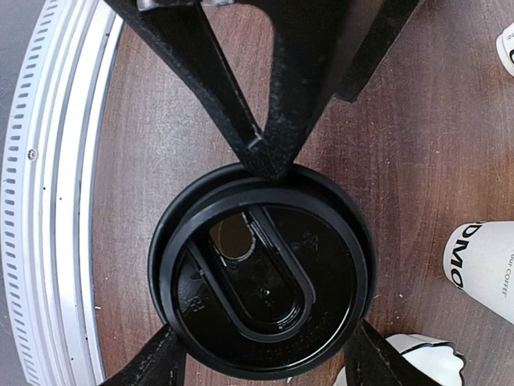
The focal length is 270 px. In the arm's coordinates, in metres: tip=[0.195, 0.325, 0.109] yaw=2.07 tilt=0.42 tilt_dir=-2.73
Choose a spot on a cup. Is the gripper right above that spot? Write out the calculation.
Cup: at (479, 251)
Going straight down, the gripper lands at: (265, 337)
Offset right in the image: about 0.169 m
Offset up in the image: about 0.006 m
Image right, in the arm's axes = (cos(yaw), sin(yaw)) = (cos(2.07), sin(2.07)) = (-0.479, 0.878)
Image up, in the arm's axes = (-sin(yaw), cos(yaw)) = (-0.878, -0.479)
Move = offset right * image right + offset up * image up = 0.169 * (-0.479, 0.878) + 0.006 * (-0.878, -0.479) = (-0.086, 0.146) m
Goal = tip + move = (0.195, 0.325) + (-0.086, 0.146) = (0.109, 0.471) m
Distance to move = sqrt((-0.086)^2 + 0.146^2) = 0.169 m
Lined up (within 0.02 m)? 0.169 >= 0.02, so no
